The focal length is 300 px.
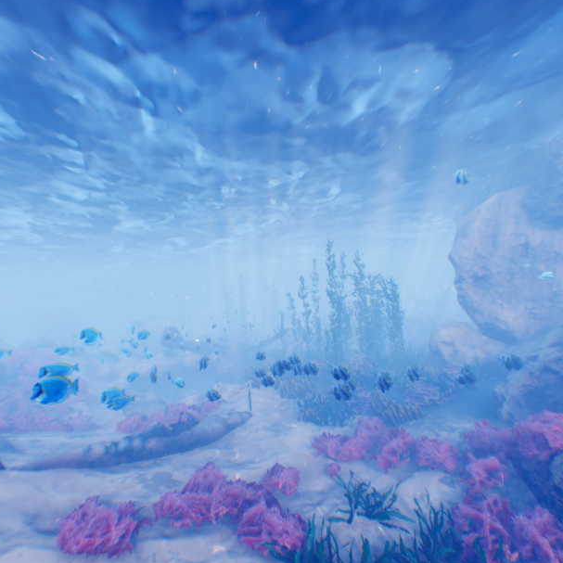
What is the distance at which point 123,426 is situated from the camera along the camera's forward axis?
12305 mm

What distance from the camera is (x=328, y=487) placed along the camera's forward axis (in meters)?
8.39

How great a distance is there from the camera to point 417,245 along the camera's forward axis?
5003cm

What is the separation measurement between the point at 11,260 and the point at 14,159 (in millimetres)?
36209

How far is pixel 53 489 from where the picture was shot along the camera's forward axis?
6.99m

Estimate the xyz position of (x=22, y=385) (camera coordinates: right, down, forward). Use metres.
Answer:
(-13.70, 5.51, 15.68)

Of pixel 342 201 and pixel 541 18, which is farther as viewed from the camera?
pixel 342 201

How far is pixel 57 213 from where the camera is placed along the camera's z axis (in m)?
22.6

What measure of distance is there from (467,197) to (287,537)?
2588 cm

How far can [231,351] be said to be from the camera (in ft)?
84.8

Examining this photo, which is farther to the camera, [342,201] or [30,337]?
[30,337]

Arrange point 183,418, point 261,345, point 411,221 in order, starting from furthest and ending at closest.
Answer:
1. point 411,221
2. point 261,345
3. point 183,418

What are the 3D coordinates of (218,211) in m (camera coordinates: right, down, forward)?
(-5.13, -5.74, 24.28)

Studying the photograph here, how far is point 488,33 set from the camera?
8.77 m

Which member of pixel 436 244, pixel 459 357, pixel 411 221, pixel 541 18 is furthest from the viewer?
pixel 436 244

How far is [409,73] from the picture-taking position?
10.2 metres

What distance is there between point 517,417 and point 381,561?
22.6 ft

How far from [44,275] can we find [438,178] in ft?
231

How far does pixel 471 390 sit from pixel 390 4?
13715 millimetres

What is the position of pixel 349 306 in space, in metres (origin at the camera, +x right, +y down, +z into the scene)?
(9.20, 3.41, 40.20)

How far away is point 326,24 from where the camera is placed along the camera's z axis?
8.15 m

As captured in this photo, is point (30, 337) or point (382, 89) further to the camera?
point (30, 337)

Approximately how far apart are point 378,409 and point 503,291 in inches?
378
